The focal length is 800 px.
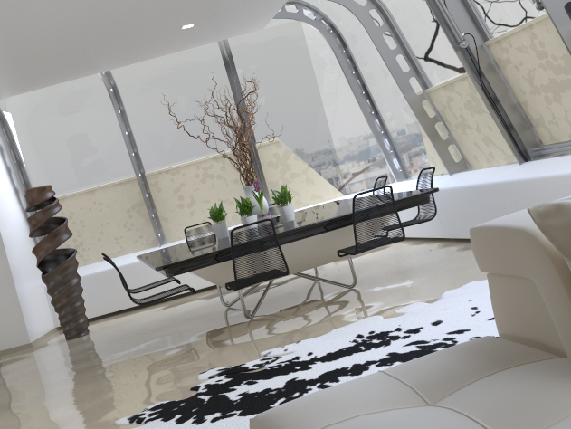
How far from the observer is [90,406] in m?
5.57

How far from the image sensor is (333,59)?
34.6ft

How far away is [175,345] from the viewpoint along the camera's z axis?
23.4 ft

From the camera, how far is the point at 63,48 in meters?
7.56

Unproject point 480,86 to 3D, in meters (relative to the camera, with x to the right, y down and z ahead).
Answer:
(1.84, -1.21, 7.54)

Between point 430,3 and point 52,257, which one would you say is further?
point 52,257

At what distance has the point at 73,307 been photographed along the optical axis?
9.40 m

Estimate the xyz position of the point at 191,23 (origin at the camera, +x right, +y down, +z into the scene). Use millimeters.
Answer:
(-937, -1897, 7942)

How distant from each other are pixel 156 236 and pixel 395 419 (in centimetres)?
894

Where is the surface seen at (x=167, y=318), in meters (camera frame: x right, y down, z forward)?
(-1.32, 1.16, 9.06)

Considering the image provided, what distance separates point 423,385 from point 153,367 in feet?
14.2

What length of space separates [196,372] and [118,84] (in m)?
5.64

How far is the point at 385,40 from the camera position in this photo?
936 centimetres

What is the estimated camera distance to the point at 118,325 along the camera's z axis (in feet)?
31.4

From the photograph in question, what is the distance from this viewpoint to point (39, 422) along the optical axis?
5.52 meters

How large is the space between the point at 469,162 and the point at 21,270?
5590mm

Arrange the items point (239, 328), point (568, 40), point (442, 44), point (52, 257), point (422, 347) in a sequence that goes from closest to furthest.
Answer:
1. point (422, 347)
2. point (568, 40)
3. point (239, 328)
4. point (442, 44)
5. point (52, 257)

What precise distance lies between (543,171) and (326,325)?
239cm

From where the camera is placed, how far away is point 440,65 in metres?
8.56

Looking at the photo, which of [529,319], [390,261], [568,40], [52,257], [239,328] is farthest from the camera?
[52,257]

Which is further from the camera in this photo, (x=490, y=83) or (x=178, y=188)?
(x=178, y=188)

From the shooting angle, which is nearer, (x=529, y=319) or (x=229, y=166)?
(x=529, y=319)

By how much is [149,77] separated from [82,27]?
3.43 meters
